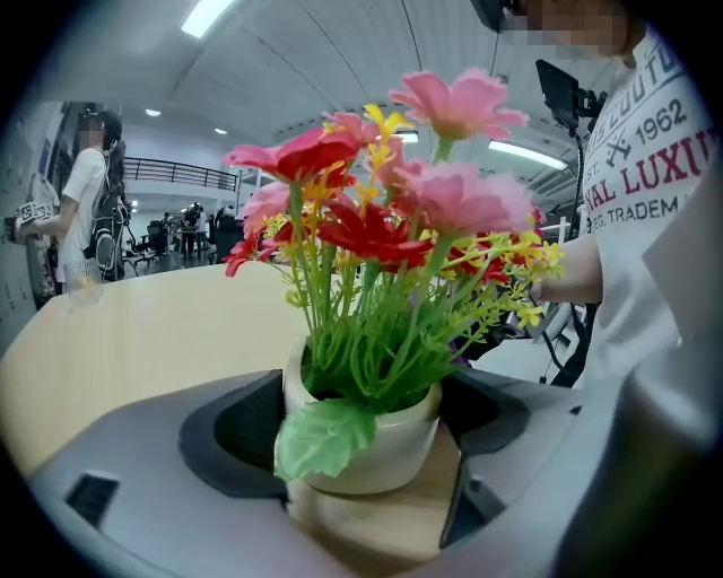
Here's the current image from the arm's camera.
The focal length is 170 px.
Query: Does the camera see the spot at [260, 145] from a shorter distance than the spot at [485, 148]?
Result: no
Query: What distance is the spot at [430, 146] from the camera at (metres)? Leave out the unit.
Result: 2.52
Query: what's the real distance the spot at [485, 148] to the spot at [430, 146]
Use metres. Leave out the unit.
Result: 1.00
